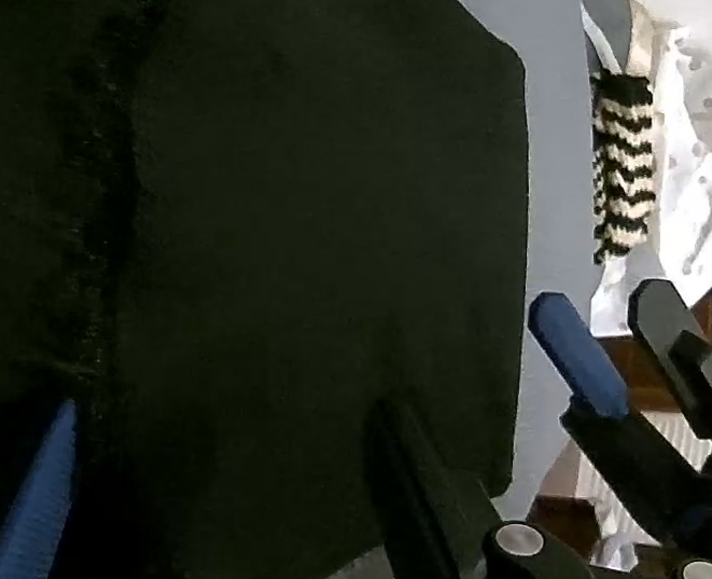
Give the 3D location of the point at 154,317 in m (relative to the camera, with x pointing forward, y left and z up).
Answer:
(0.133, 0.041, -0.006)

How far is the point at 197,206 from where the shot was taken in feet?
0.468

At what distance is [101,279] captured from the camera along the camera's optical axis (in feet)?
0.400

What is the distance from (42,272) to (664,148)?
1214 mm

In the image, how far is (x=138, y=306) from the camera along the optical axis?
129 mm

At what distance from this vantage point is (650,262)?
122.1cm

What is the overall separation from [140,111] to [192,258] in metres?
0.034

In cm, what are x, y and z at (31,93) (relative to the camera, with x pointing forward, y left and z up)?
(10.8, 5.9, 3.6)

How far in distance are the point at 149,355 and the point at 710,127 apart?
4.409ft

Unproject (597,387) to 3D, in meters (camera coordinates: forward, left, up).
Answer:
(0.217, -0.083, -0.034)

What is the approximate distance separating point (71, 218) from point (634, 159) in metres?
0.969

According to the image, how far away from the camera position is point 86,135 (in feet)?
0.391

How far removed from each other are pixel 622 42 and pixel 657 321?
94.0 centimetres

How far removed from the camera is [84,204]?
0.119m

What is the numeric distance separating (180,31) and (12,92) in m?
0.046

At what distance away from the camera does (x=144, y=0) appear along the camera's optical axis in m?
0.129

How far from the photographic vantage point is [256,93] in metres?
0.160

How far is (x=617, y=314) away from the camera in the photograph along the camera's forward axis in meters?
1.147
